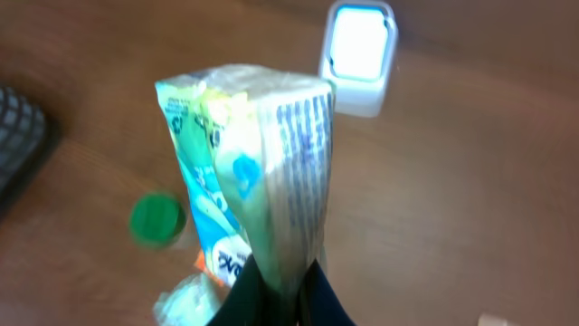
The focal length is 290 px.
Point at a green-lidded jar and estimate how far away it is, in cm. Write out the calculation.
Position in the image: (157, 215)
Edges: (145, 245), (169, 196)
Apparent size = √((169 - 145)² + (245 - 196)²) = 55 px
Physical size ≈ 6.6 cm
Distance = focal length × physical size / apparent size = 290 × 6.6 / 55 = 34.8 cm
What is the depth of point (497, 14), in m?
0.451
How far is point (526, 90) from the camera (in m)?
0.413
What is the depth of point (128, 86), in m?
0.538
